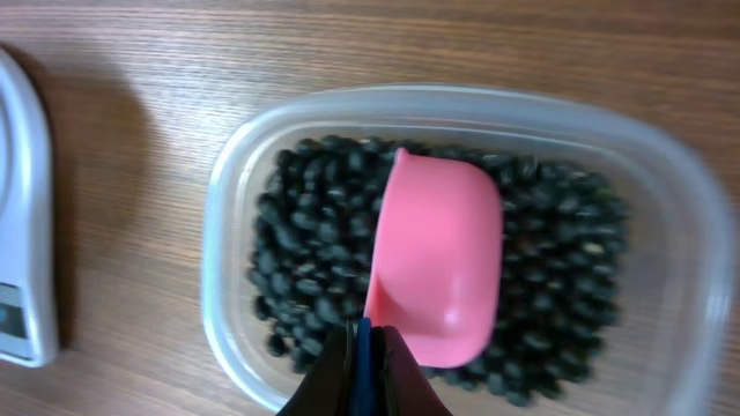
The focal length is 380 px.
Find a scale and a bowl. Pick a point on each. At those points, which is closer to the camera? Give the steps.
Scale: at (29, 342), depth: about 24.9 cm
Bowl: at (656, 365), depth: about 16.7 cm
Compare the depths: 16.7 < 24.9
Answer: bowl
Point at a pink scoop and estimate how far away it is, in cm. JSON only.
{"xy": [433, 294], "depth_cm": 12.3}
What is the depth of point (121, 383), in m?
0.254
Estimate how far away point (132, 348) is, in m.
0.249
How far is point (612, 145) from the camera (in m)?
0.164
